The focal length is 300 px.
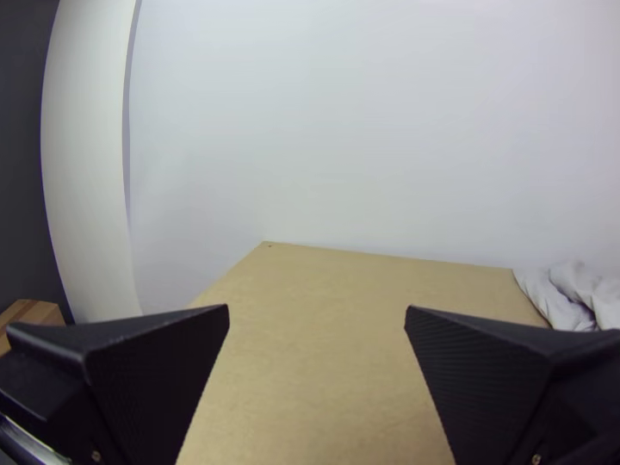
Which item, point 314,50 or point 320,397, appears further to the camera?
point 314,50

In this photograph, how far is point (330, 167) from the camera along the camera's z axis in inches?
21.32

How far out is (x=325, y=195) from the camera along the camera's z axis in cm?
55.8

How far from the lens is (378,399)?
22.9 centimetres

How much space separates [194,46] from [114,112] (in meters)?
0.303

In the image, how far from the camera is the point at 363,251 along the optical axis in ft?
1.885

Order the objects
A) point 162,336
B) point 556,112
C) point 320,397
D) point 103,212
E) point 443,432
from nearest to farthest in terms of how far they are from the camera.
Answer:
point 162,336 < point 443,432 < point 320,397 < point 556,112 < point 103,212

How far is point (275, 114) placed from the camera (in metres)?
0.534

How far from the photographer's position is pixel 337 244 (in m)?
0.581

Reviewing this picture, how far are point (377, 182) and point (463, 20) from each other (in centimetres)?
38.1

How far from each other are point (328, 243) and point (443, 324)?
1.654 feet

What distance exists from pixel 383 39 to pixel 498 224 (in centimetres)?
41.5

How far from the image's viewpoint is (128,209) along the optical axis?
0.680m

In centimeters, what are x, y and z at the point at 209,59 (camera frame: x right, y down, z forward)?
(-21.4, -36.6, 52.8)

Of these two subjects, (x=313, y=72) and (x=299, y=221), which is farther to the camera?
(x=299, y=221)

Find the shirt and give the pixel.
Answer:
(611, 314)

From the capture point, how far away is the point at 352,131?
1.687 ft

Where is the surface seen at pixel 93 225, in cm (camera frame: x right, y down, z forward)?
(-68.2, -2.5, 75.5)
